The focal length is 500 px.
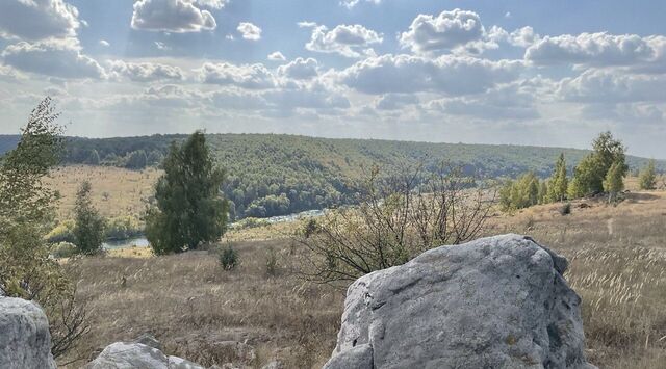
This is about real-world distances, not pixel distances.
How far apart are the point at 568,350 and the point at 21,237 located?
1134 cm

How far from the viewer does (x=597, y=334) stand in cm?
930

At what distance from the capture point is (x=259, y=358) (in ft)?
29.9

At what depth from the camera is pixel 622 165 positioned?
197 feet

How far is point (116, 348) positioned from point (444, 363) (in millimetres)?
3553

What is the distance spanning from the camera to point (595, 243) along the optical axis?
69.4 feet

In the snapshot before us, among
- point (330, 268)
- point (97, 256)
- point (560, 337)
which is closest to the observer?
point (560, 337)

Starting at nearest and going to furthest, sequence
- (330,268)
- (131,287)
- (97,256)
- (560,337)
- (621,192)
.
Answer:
1. (560,337)
2. (330,268)
3. (131,287)
4. (97,256)
5. (621,192)

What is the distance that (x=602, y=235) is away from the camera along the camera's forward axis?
82.9ft

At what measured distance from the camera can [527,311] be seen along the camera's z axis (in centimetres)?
539

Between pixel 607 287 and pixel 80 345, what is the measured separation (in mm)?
12361

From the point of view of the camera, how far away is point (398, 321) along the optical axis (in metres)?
5.59

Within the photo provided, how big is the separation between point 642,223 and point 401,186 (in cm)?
2785

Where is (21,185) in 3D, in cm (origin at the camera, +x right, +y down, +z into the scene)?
(-813, 3, 1305)

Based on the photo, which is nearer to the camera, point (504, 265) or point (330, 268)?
point (504, 265)

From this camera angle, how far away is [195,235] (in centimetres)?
4250

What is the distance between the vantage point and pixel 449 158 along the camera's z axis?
476 inches

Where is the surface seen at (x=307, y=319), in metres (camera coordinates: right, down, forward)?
(-0.60, 3.16, 11.71)

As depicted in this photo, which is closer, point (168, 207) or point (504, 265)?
point (504, 265)

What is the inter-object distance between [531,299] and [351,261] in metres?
6.04

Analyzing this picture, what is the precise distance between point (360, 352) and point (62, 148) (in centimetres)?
1315

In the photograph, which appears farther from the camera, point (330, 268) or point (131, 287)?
point (131, 287)

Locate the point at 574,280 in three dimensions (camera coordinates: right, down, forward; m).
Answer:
(6.27, 2.48, 12.97)
